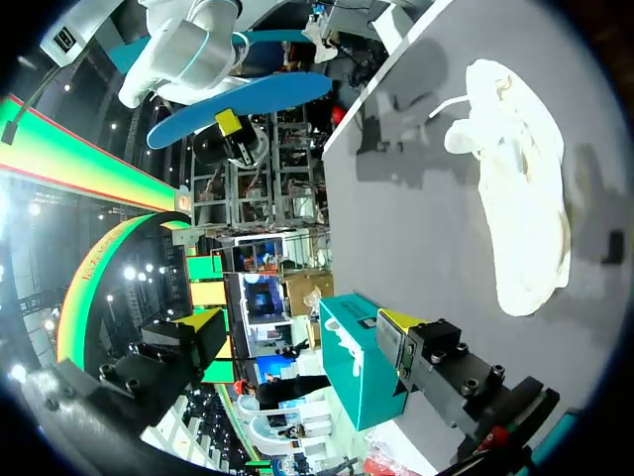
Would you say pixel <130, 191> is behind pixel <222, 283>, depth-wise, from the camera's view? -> no
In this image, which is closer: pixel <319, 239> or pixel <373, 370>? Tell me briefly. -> Pixel <373, 370>, I think.
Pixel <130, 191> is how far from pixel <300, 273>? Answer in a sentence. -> I get 4.48 metres.
